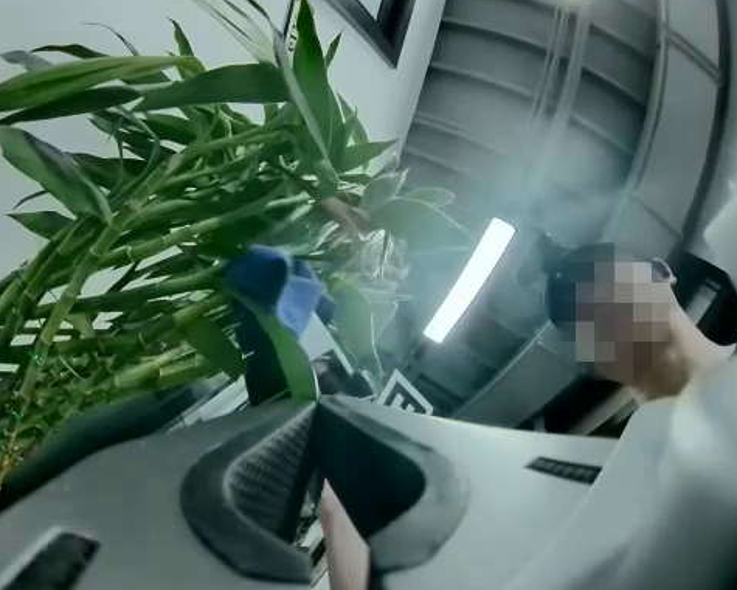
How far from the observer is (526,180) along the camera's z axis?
1727mm

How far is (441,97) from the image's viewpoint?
1679mm

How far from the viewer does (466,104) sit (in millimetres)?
1639

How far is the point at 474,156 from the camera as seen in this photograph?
71.38 inches

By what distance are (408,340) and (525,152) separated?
223.1 cm

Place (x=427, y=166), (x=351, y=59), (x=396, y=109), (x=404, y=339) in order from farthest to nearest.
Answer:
(x=404, y=339) → (x=427, y=166) → (x=396, y=109) → (x=351, y=59)

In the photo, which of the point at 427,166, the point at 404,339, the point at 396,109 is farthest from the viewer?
the point at 404,339

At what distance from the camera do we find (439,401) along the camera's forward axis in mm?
3039

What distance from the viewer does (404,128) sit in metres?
1.78

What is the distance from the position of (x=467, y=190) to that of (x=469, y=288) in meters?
0.86

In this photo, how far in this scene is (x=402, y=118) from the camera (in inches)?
65.69

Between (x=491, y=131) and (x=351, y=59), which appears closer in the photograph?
(x=351, y=59)

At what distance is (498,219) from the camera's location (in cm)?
171.7

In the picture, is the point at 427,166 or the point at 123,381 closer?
the point at 123,381

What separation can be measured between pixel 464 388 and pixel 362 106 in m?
3.05

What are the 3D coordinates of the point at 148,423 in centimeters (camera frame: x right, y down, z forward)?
(-118.4, 76.8, 87.8)

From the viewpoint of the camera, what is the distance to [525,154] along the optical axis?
1.64 metres

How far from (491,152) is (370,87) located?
1.23 metres

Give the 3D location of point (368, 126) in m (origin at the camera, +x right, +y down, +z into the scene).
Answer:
(0.039, -1.058, 1.285)

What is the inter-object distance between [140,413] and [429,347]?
272.3 centimetres

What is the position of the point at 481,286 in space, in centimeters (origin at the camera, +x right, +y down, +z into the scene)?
(97.1, -6.3, 198.2)

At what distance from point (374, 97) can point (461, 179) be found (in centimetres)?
110.8
